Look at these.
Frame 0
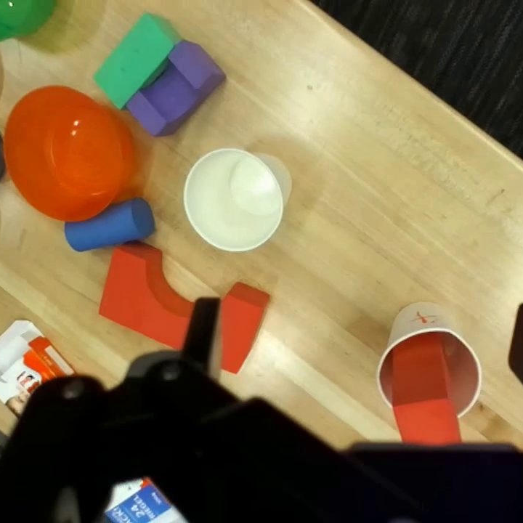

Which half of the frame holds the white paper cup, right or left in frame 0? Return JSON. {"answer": "right"}
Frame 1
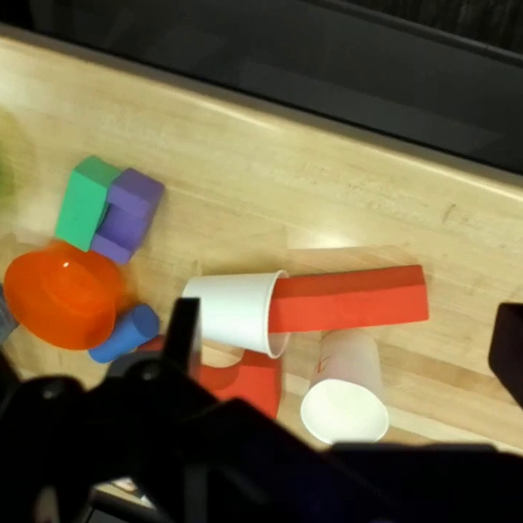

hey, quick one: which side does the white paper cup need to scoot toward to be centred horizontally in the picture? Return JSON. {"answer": "left"}
